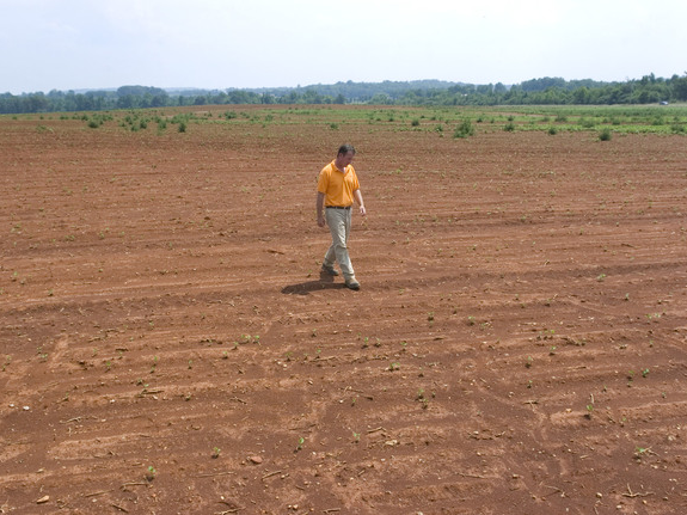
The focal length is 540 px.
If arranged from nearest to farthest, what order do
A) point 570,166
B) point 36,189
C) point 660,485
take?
point 660,485 → point 36,189 → point 570,166

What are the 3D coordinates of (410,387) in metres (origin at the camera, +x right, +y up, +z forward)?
(0.65, -1.28, 5.33)

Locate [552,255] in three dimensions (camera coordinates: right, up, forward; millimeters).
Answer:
(3567, 41, 9353)

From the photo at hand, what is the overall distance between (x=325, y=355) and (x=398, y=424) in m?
1.36

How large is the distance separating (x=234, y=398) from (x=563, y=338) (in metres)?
3.82

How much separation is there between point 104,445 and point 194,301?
9.67ft

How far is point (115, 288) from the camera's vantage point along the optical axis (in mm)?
7523

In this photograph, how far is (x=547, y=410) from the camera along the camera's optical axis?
5.04 m

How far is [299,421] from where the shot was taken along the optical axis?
476 cm

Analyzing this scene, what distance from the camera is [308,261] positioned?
8863 mm

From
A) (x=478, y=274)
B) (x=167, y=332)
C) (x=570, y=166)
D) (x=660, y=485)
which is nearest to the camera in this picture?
(x=660, y=485)

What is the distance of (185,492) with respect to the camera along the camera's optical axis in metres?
3.92

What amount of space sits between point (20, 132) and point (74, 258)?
23.7 m

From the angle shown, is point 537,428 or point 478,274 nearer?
point 537,428

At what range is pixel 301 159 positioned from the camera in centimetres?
1995

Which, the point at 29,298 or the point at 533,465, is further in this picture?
the point at 29,298

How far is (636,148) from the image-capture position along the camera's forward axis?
24.1m

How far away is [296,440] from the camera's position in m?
4.52

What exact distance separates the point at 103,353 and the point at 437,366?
361 cm

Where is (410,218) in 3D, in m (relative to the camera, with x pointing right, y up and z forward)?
(1.42, 0.84, 11.60)

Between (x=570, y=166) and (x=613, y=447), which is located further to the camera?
(x=570, y=166)

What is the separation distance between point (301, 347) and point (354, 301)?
1.43 metres

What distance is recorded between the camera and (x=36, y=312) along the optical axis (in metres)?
6.75
